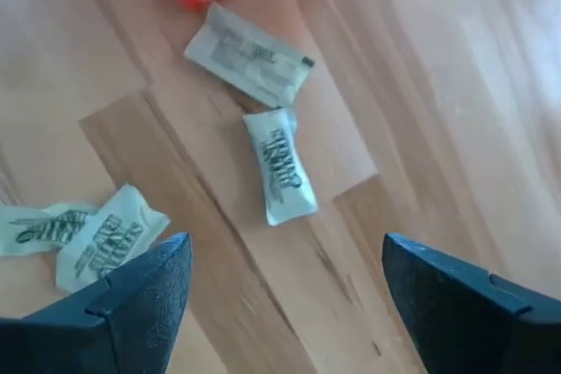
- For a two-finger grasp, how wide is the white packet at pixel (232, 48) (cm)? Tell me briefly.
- Probably around 3 centimeters.
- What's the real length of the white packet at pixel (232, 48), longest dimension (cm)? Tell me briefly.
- Looks like 6 centimeters.
